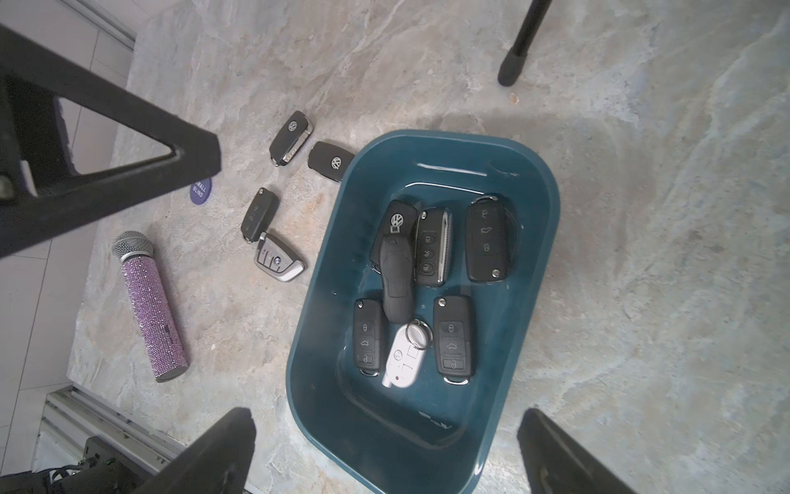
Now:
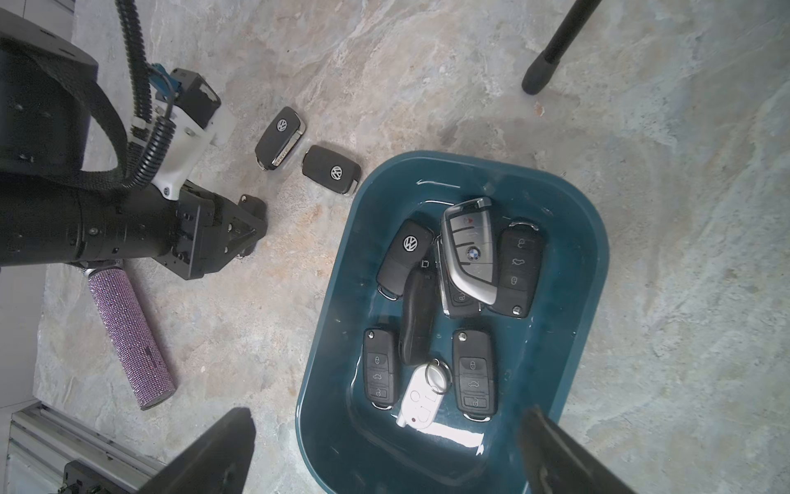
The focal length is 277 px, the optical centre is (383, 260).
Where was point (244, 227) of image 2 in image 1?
[256, 215]
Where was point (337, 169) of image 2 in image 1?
[337, 160]
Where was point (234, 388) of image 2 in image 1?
[239, 363]
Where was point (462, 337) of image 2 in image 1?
[441, 303]
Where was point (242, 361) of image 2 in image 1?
[248, 338]
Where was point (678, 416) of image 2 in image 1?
[651, 376]
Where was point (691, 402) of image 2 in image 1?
[664, 362]
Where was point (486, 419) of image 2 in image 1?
[464, 382]
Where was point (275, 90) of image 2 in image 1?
[290, 99]
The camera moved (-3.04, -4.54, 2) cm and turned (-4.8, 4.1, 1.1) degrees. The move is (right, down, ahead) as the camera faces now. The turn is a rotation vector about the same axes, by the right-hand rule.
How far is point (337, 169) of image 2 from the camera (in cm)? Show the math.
Match in image 1: (337, 160)
Lens distortion: small
Corrected for the turn = (337, 160) rotated by (4.8, -4.1, -1.1) degrees = (312, 132)
Shift in y = 132 - 169 = -37 px
Pixels from centre = 132 - 260 = -128 px
Depth = (focal length × move down - pixels from centre × move ahead) / shift = (277 × (-4.54) - (-128) × 2) / (-37) = (-1257.58 - (-256)) / (-37) = -1001.58 / (-37) = 27.1 cm
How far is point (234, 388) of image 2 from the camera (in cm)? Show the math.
Match in image 1: (239, 363)
Lens distortion: small, but non-square pixels can throw off triangulation
Estimated depth ≈ 33.6 cm
